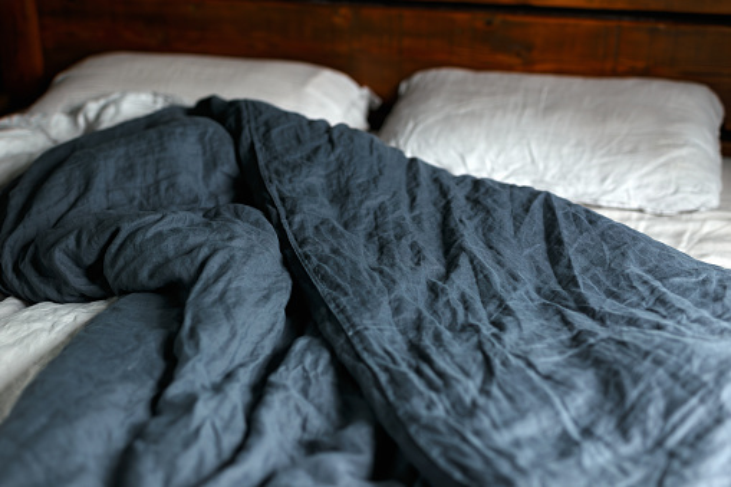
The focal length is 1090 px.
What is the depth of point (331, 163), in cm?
180.9
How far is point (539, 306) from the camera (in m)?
1.578
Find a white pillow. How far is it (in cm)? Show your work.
Location: (213, 81)
Edge pixels: (58, 75), (374, 95)
Apparent span = sqrt((374 - 58)^2 + (95 - 75)^2) = 317 px
Actual span ≈ 64.0 cm
Depth = focal length * actual span / apparent span = 1090 * 64.0 / 317 = 220.1 cm
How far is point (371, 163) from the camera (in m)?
1.812
